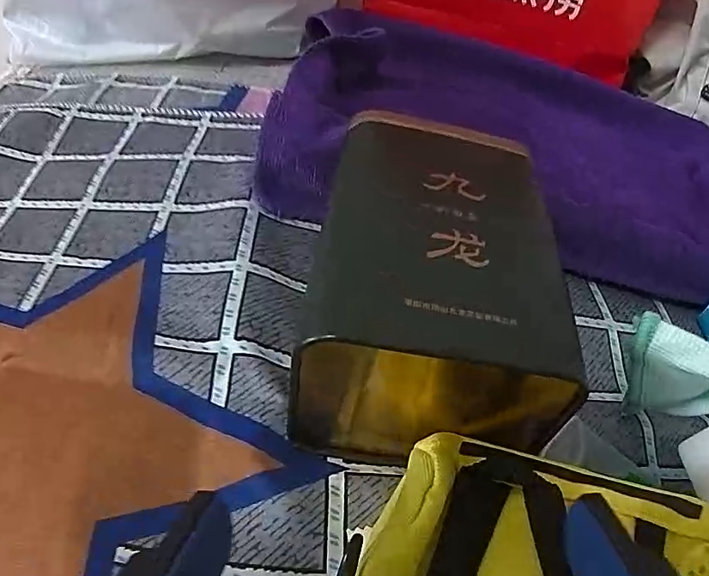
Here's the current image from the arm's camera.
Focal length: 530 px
### what depth is point (692, 316) at
Use mm. A rough figure will do.
Approximately 252 mm

### Report the depth value at point (436, 155). Use mm. A rough figure will do.
Approximately 187 mm

### is point (204, 521) more distant from the lens than point (378, 49)
No

### Tell me how far it is between point (37, 100) and point (560, 106). Use mm. A rough figure will do.
Approximately 379 mm

### Camera distance of point (37, 100)? Use mm. A rough figure will do.
Approximately 286 mm

### Tell me if point (560, 106) is beyond 900 mm from the camera.
No

### What's the camera's distance to point (646, 463)? Use mm. A rough figure will do.
Approximately 182 mm

